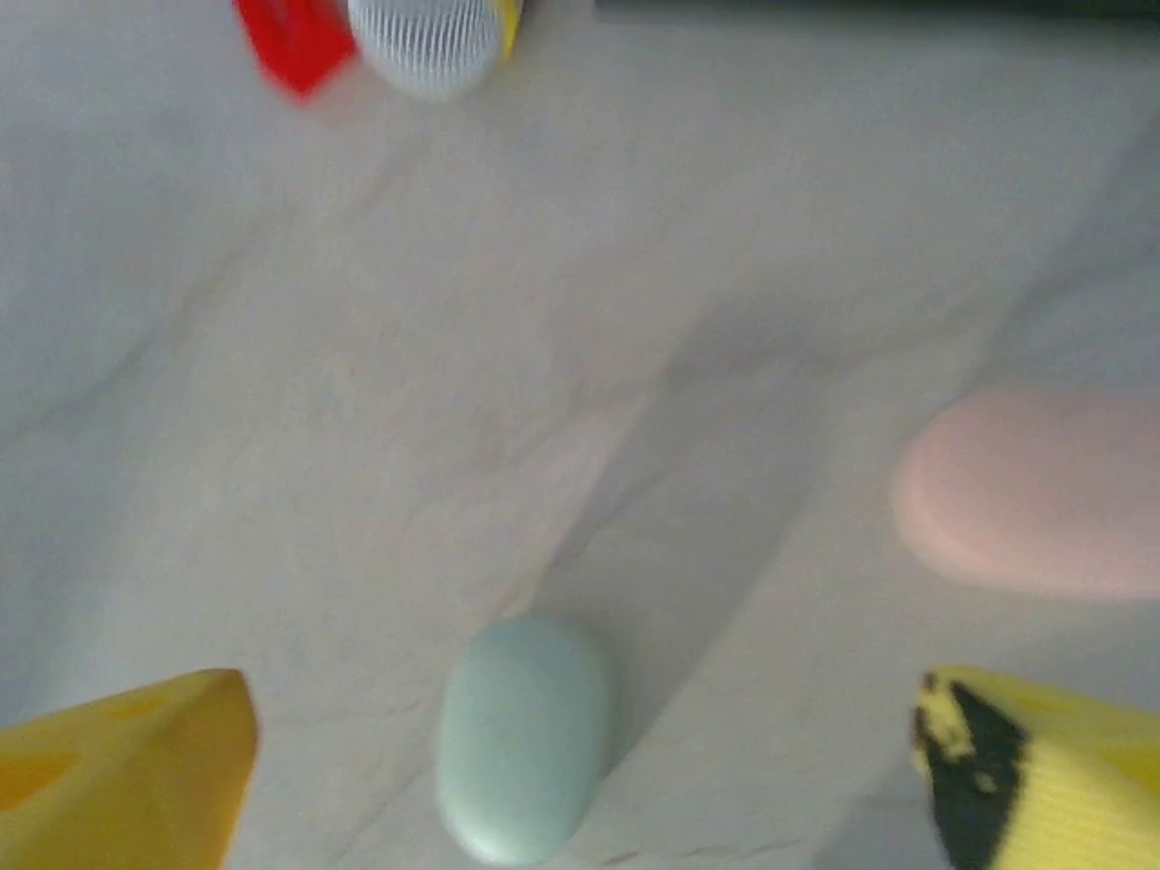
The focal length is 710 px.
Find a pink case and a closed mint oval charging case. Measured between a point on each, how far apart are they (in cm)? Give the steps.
Pink case: at (1034, 490), depth ≈ 14.1 cm
Closed mint oval charging case: at (522, 734), depth ≈ 19.9 cm
Difference across the image ≈ 12.9 cm
Depth difference = 19.9 - 14.1 = 5.8 cm
Distance = √(difference across the image² + depth difference²) = √(12.9² + 5.8²) = 14.1 cm
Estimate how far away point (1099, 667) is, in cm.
15.5
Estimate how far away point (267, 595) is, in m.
0.24
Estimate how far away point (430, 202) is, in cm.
23.8
